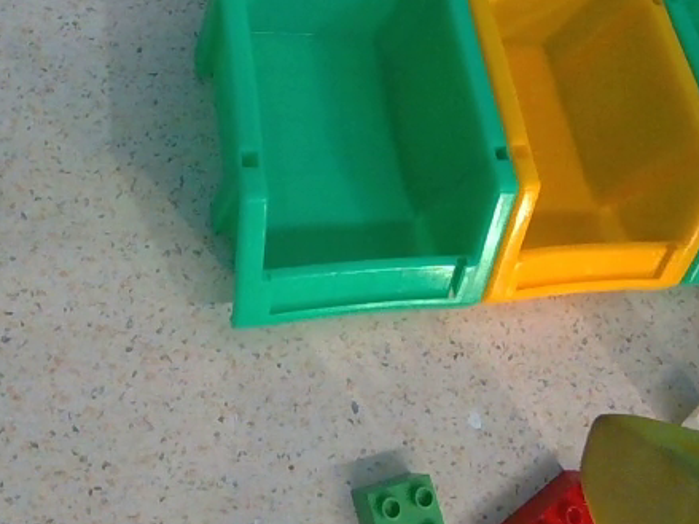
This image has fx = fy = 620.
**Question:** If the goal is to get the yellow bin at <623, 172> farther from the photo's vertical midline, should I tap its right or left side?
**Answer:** Left

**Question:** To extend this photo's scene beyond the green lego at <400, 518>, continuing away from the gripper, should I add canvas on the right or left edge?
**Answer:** Right

